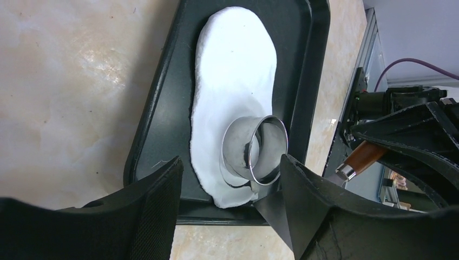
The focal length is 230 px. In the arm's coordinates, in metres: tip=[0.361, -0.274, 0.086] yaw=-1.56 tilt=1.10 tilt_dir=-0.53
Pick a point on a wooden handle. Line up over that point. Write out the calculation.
Wooden handle: at (368, 151)
Spot straight below the gripper: (174, 153)
Gap right in the image ≈ 0.196 m
Gap up in the image ≈ -0.005 m
Image right, in the arm's axes = (cos(yaw), sin(yaw)) = (cos(-1.56), sin(-1.56)) = (0.011, -1.000)
Image up, in the arm's axes = (-sin(yaw), cos(yaw)) = (1.000, 0.011)
Move = gap right · image right + gap up · image up = 0.196 · (0.011, -1.000) + (-0.005) · (1.000, 0.011) = (-0.003, -0.196) m
Target = tip + move = (0.361, -0.274) + (-0.003, -0.196) = (0.358, -0.470) m
Distance to move = √((-0.003)² + (-0.196)²) = 0.196 m
Lined up before moving (within 0.02 m)? 0.196 ≥ 0.02, so no
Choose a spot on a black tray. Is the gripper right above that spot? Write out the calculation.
Black tray: at (295, 19)
Spot straight below the gripper: (174, 153)
Gap right in the image ≈ 0.195 m
Gap up in the image ≈ 0.181 m
Image right, in the arm's axes = (cos(yaw), sin(yaw)) = (cos(-1.56), sin(-1.56)) = (0.011, -1.000)
Image up, in the arm's axes = (-sin(yaw), cos(yaw)) = (1.000, 0.011)
Move = gap right · image right + gap up · image up = 0.195 · (0.011, -1.000) + 0.181 · (1.000, 0.011) = (0.183, -0.193) m
Target = tip + move = (0.361, -0.274) + (0.183, -0.193) = (0.544, -0.467) m
Distance to move = √(0.183² + (-0.193)²) = 0.266 m
Lined up (within 0.02 m)? 0.266 ≥ 0.02, so no
